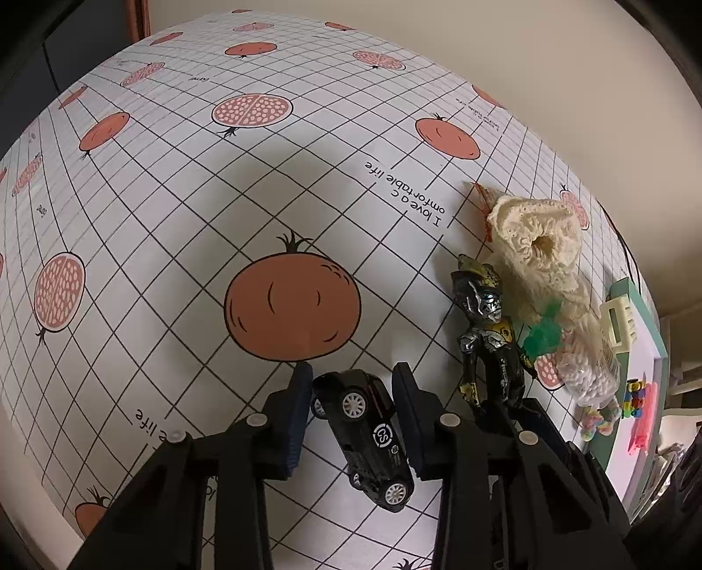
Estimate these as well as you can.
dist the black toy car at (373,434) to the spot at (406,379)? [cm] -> 2.5
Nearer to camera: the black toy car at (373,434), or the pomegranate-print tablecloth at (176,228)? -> black toy car
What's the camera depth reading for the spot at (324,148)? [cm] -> 17.3
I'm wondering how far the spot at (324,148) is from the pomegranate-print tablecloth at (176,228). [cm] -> 11.6
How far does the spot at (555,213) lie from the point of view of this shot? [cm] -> 12.9
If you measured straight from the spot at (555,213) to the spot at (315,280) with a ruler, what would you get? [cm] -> 15.8
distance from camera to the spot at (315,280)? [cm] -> 14.3
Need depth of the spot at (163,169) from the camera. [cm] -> 14.4
